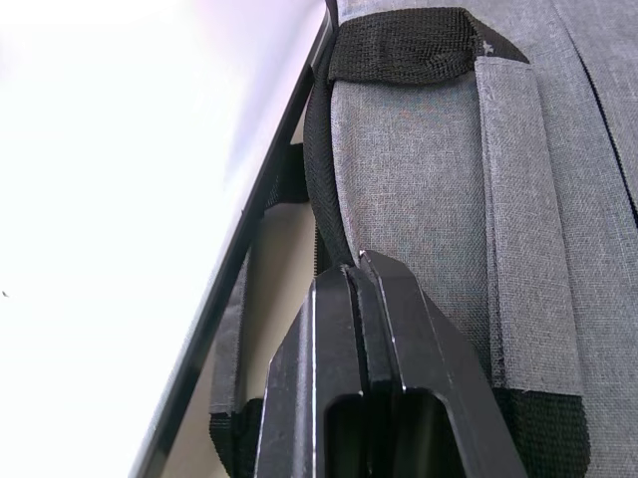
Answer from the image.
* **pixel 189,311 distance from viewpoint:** 10.2 centimeters.
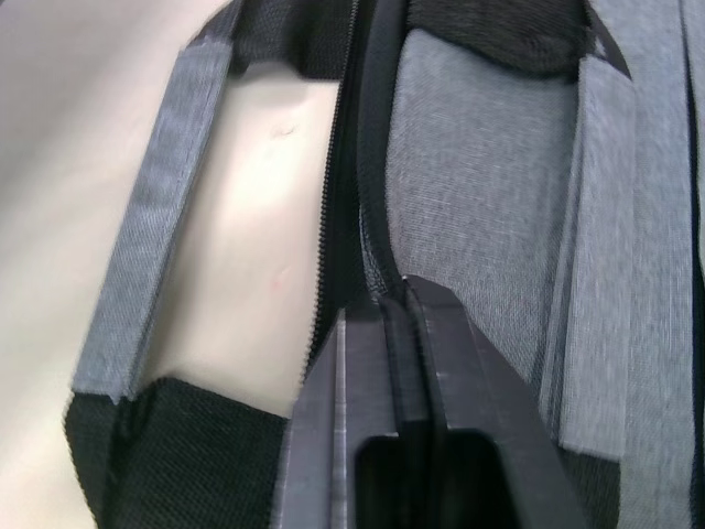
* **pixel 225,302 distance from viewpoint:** 10.6 centimeters.
